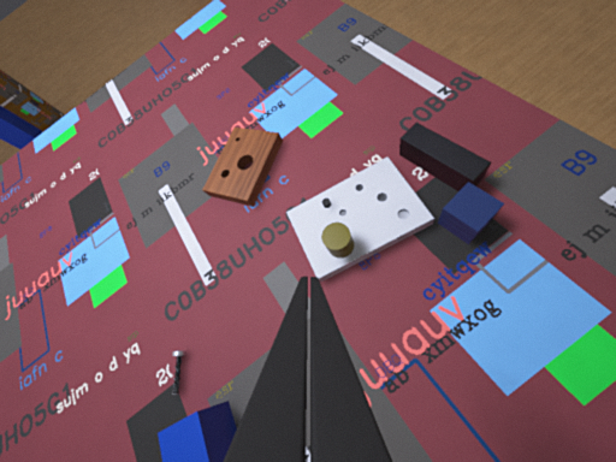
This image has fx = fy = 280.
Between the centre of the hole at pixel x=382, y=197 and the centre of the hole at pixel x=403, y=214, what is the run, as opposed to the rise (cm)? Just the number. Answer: 2.5
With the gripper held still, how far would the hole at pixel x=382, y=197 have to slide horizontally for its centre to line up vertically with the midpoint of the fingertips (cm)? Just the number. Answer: 11.0
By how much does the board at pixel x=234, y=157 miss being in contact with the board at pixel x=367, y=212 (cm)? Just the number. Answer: 4.7
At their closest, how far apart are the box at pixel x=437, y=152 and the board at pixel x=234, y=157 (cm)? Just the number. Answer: 13.4
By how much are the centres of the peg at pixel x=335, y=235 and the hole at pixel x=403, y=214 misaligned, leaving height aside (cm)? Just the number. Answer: 6.1
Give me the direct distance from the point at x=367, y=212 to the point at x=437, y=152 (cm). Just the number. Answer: 7.8
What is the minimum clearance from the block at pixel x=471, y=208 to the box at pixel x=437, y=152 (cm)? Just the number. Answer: 0.5
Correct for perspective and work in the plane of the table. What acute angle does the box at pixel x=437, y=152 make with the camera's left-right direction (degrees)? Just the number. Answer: 47
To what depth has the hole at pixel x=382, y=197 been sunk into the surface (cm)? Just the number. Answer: 1.0
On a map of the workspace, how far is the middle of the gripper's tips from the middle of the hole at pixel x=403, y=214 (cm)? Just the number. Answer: 9.8
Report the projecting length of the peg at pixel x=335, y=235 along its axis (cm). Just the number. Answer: 2.5
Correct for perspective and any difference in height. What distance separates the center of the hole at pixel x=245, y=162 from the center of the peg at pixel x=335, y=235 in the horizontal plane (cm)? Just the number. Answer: 14.9
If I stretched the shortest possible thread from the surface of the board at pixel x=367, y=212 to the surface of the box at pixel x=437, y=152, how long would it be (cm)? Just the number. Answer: 1.4
